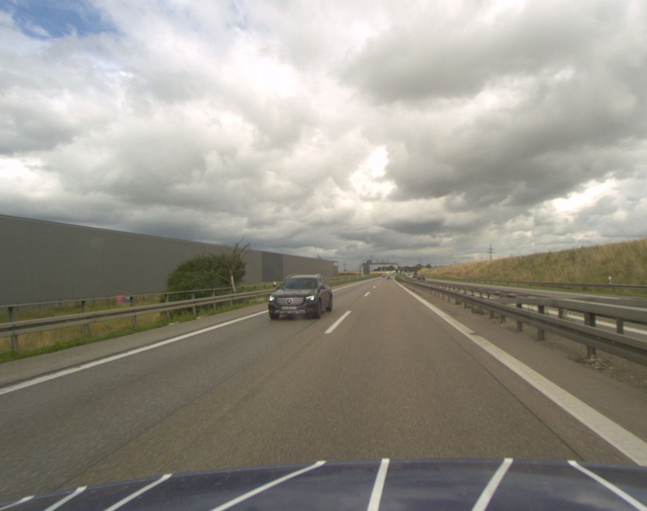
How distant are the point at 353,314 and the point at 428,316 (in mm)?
3268

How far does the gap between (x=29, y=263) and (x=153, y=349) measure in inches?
2909

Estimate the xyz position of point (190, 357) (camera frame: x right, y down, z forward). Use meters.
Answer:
(-2.77, 2.24, 8.41)

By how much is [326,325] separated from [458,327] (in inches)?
176

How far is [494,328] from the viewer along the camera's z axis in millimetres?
10081

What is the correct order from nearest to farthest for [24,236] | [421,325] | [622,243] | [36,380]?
[36,380]
[421,325]
[622,243]
[24,236]

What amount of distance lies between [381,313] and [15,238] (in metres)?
73.3

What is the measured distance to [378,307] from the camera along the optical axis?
1807cm

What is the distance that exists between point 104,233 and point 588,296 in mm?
88970

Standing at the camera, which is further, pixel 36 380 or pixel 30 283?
pixel 30 283

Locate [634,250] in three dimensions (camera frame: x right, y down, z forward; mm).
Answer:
(36264, -723, 36736)

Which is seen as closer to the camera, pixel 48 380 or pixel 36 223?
pixel 48 380

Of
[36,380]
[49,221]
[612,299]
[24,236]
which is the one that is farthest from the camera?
[49,221]

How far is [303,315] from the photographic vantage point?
13148 mm

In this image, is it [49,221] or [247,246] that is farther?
[49,221]

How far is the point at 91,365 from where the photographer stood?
839 cm

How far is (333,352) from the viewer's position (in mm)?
7989

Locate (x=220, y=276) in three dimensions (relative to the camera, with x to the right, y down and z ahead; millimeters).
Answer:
(-7213, 1610, 28622)

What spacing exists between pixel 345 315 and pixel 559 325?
8.10 meters

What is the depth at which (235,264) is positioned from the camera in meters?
28.8

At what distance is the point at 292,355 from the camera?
795cm

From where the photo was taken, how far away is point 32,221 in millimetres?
70983

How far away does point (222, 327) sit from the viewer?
44.9 feet
